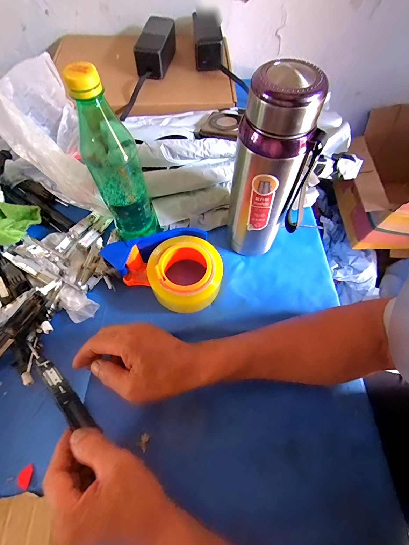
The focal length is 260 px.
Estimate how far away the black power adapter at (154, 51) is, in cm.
52.1
